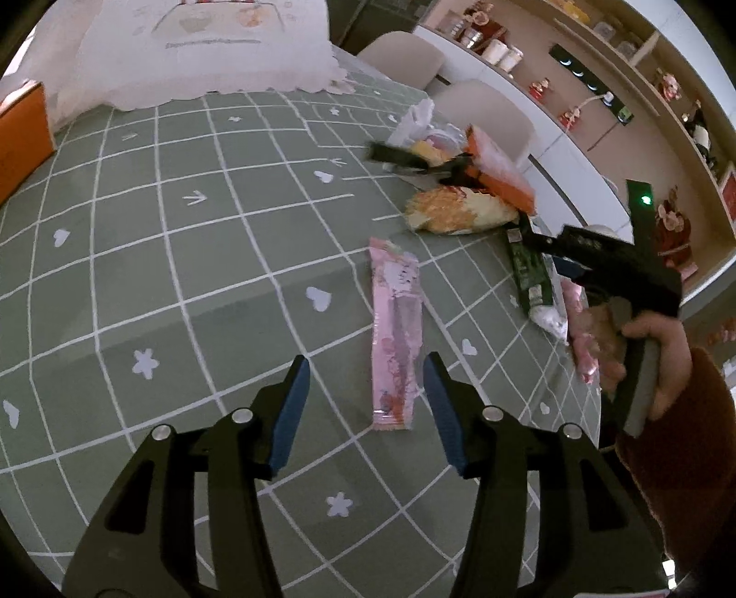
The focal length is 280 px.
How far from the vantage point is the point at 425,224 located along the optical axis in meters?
0.22

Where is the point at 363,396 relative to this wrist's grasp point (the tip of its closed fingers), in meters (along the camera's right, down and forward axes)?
(-0.001, 0.019, 0.009)

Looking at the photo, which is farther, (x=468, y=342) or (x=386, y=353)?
(x=468, y=342)

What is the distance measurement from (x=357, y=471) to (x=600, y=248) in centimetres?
23.2

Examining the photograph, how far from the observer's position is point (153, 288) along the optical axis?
11.2 cm

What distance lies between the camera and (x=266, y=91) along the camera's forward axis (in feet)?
0.80

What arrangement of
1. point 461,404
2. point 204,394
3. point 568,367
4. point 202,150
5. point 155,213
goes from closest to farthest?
1. point 461,404
2. point 204,394
3. point 155,213
4. point 202,150
5. point 568,367

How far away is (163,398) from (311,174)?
181 mm

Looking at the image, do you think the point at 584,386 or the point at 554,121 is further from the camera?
the point at 554,121

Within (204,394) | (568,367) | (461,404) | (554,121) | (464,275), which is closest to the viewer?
(461,404)

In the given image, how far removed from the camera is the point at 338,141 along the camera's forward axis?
24.5 cm

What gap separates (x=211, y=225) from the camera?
0.14m

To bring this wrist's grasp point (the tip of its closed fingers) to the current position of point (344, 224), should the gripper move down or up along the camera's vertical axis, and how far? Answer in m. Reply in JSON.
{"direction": "up", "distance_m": 0.082}

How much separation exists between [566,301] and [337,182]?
30.9 cm

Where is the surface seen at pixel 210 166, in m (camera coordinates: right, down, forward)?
(-0.109, -0.089, 0.164)

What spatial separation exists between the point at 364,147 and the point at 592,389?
1.346 feet

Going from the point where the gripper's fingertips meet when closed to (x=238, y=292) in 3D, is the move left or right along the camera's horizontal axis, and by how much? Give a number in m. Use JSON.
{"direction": "left", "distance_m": 0.065}

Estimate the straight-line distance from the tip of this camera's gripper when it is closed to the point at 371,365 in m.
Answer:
0.02

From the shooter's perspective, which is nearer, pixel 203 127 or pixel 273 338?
pixel 273 338

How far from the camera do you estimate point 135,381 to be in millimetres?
90

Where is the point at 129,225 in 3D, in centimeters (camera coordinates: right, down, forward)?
(-13.7, -3.9, 11.7)

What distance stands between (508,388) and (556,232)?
103.7 centimetres

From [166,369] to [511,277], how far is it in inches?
11.93

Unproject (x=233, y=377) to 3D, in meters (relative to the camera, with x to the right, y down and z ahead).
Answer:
(-0.060, 0.039, 0.115)

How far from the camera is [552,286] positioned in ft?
0.76

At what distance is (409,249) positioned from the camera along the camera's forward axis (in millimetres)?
211

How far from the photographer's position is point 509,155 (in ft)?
2.56
